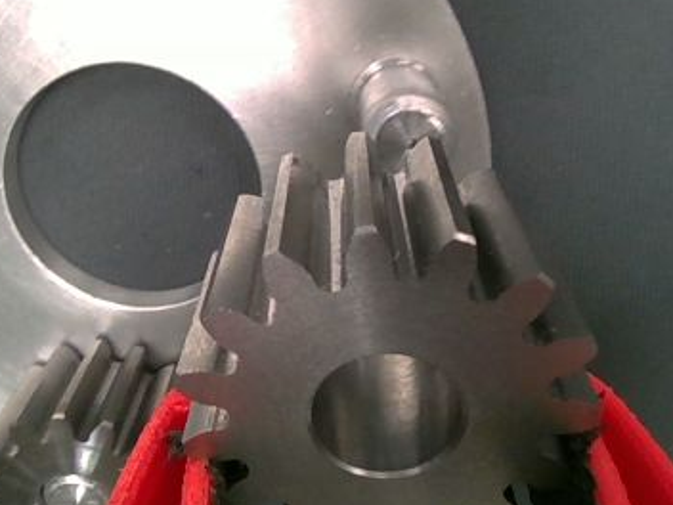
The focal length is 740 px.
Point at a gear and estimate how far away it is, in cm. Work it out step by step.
Pixel: (425, 414)
Endpoints: (209, 456), (536, 262)
Apparent span = sqrt((536 - 209)^2 + (456 - 262)^2) = 380 px
True span: about 3.8 cm
Depth = focal length * true span / apparent span = 740 * 3.8 / 380 = 7.4 cm
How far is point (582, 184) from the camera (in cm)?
14.5
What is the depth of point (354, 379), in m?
0.083
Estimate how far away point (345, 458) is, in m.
0.077
